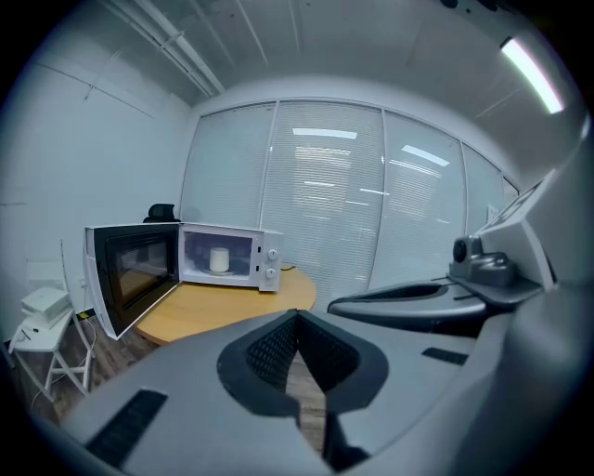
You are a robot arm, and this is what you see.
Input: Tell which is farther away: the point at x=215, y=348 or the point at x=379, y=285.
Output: The point at x=379, y=285 is farther.
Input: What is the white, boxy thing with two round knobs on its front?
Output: A microwave.
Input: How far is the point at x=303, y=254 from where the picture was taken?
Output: 1.26m, roughly.
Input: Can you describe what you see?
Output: My gripper is facing a round wooden table with an open white microwave holding a white cup, in a room with glass partition walls and blinds.
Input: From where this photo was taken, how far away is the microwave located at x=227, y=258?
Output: Maybe 0.59m.
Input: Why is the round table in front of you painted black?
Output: It isn't black; it's a light wood colour.
